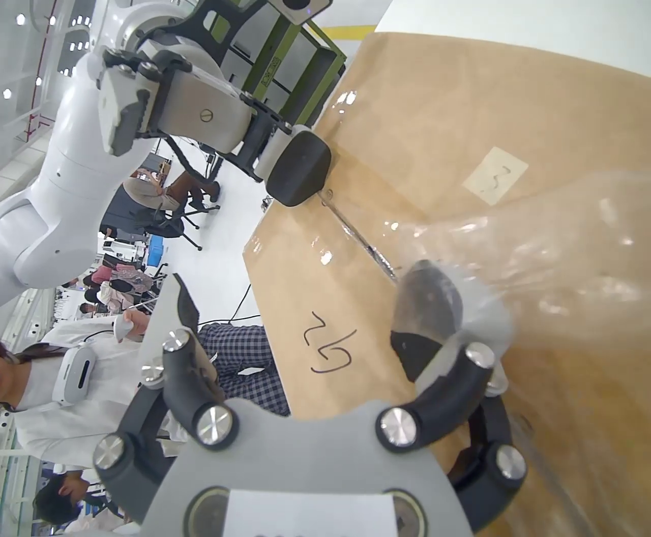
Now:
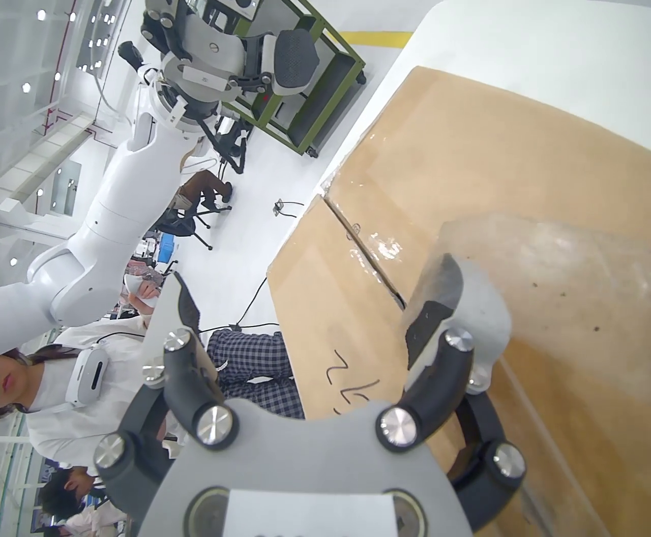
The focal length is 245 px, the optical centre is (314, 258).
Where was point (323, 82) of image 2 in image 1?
[306, 76]
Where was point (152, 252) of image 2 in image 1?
[142, 256]
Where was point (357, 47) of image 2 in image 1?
[339, 41]
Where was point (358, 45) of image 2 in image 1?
[339, 40]
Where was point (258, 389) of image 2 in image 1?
[248, 379]
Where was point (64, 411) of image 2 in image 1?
[51, 410]
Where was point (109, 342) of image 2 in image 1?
[96, 341]
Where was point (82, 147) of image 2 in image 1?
hidden
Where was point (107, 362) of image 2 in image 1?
[94, 360]
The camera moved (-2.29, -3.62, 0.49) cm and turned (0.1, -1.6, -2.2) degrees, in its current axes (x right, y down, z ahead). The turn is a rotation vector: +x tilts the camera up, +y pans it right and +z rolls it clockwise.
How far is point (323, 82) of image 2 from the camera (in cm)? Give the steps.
In image 1: (306, 76)
Lens distortion: small
Without the rotation = (306, 76) rotated by (-0.1, 1.6, 2.2) degrees = (320, 77)
Disparity in y = 77 - 82 = -5 px, too small to triangulate
Depth by eye ≈ 151.9 cm
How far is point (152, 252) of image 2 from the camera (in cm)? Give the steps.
In image 1: (142, 256)
Lens distortion: small
Without the rotation = (142, 256) rotated by (-0.1, 1.6, 2.2) degrees = (152, 250)
Disparity in y = 250 - 252 = -2 px, too small to triangulate
Depth by eye ≈ 419.6 cm
